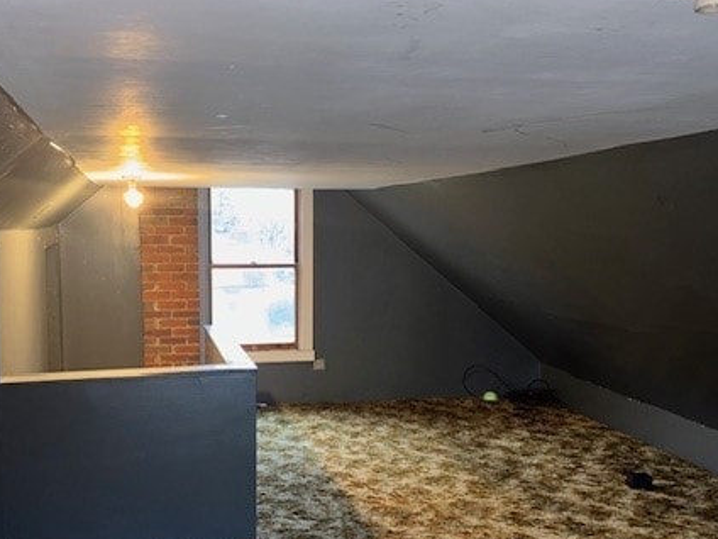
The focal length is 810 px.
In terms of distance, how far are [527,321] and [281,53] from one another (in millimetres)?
4592

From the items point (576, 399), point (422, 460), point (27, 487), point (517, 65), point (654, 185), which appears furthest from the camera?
point (576, 399)

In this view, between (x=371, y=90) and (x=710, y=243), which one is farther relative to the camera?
(x=710, y=243)

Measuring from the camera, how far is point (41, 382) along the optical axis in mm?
3327

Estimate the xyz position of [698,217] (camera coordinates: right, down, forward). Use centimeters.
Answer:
(112, -17, 276)

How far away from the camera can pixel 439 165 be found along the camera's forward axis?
3.33 m

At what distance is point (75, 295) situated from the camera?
5.71 m

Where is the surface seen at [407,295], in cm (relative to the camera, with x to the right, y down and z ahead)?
(38, 21, 642)

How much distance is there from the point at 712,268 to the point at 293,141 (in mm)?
1620

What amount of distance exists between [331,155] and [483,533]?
1959 millimetres

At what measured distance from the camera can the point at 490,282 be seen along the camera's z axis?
545 cm

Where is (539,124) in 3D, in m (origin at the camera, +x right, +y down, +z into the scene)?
(0.47, -0.38, 2.17)

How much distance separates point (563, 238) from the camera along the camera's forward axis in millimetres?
3771

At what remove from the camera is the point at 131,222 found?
5774 millimetres

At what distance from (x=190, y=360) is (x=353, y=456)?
1.68 metres

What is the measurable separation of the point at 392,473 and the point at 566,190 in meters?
2.13

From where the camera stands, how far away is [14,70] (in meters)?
1.42

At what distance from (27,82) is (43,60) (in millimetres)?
208

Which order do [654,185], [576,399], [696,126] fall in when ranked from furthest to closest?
[576,399]
[654,185]
[696,126]

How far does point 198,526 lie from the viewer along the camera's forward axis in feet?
11.7

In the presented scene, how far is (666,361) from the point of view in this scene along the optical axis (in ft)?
14.2

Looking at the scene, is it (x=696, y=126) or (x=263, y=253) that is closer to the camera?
(x=696, y=126)

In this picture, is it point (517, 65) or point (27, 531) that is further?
point (27, 531)
